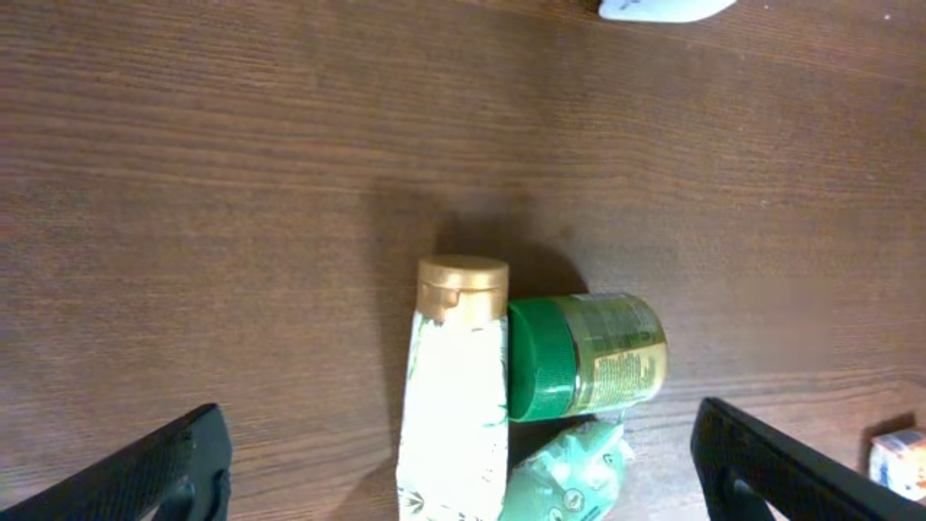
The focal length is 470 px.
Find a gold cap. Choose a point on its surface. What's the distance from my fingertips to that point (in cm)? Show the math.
Where the fingertips would meet: pixel (459, 428), depth ≈ 9.5 cm
Gold cap: pixel (460, 281), depth ≈ 22.7 cm
Forward = object depth − fingertip depth = 22.7 − 9.5 = 13.2 cm
Right of the fingertips ≈ -0.1 cm
Down from the fingertips ≈ -2.4 cm
Total distance = √(forward² + right² + down²) = √(13.2² + (-0.1)² + (-2.4)²) = 13.4 cm
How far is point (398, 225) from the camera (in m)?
0.265
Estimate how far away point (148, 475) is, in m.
0.071
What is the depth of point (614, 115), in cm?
30.3
